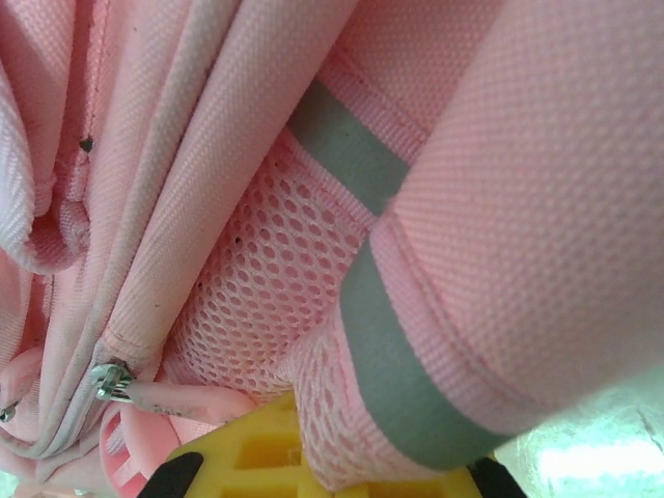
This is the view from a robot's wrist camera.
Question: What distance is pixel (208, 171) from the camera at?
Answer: Somewhere near 72 mm.

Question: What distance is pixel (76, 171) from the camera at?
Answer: Somewhere near 84 mm.

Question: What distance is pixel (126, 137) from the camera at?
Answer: Somewhere near 73 mm.

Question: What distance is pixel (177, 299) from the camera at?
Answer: Somewhere near 91 mm.

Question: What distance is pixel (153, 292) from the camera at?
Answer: Somewhere near 88 mm.

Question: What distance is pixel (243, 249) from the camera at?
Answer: Somewhere near 85 mm.

